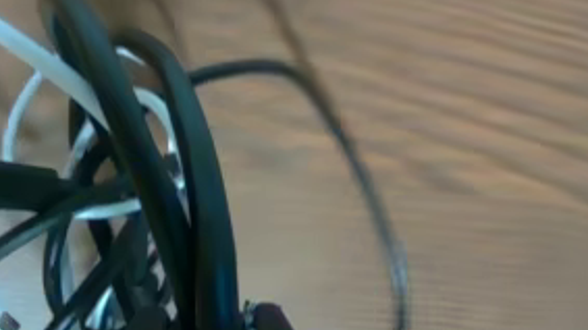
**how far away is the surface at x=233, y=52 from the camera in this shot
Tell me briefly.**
Roughly 295 mm.

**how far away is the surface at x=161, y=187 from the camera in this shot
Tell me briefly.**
Roughly 91 mm.

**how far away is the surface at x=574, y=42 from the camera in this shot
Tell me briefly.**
Roughly 360 mm.

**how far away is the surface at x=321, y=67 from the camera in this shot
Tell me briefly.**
Roughly 310 mm.

